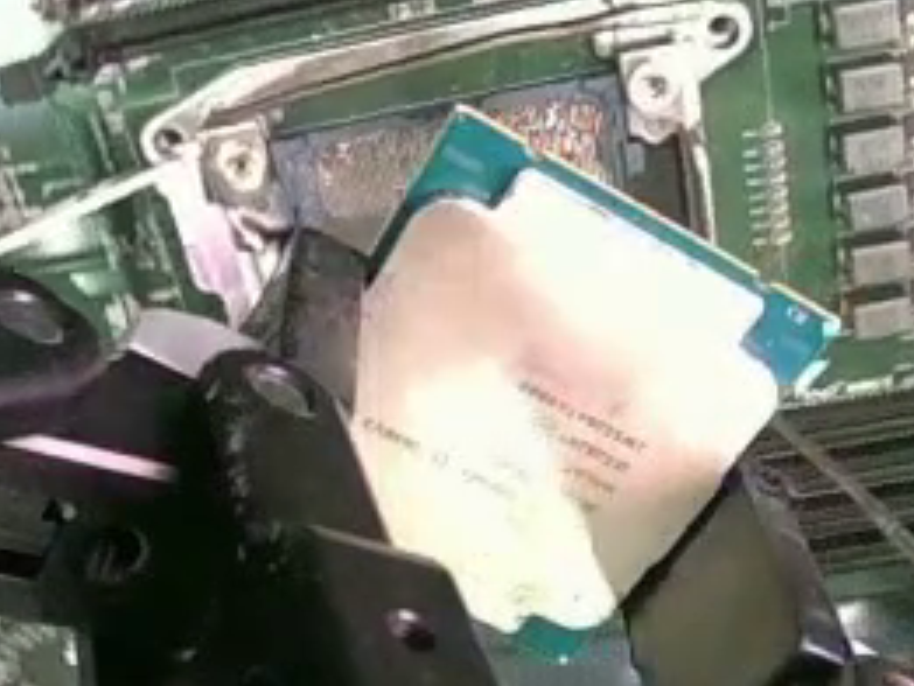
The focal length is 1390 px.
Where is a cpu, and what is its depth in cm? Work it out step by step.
Position in the image: (551, 421)
Endpoints: (364, 294), (706, 499)
Apparent size = sqrt((706 - 364)^2 + (499 - 294)^2) = 399 px
True size: about 4.3 cm
Depth = focal length * true size / apparent size = 1390 * 4.3 / 399 = 15.0 cm
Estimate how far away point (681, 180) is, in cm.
23.8
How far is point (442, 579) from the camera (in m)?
0.093
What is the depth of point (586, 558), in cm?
15.3
